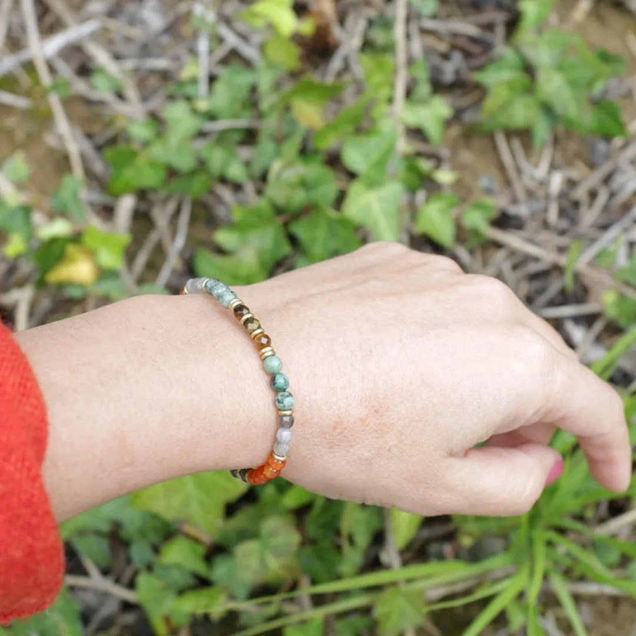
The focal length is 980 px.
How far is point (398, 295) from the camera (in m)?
0.335
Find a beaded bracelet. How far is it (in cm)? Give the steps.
Position in the image: (269, 367)
Opposite edges: (219, 281), (282, 469)
Size in pixels = sqrt((282 - 219)**2 + (469 - 281)**2) = 198 px
Actual size ~ 6.0 cm
Depth = focal length * actual size / size in pixels = 980 * 6.0 / 198 = 29.7 cm
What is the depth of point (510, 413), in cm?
32.0
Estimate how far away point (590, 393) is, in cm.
33.1
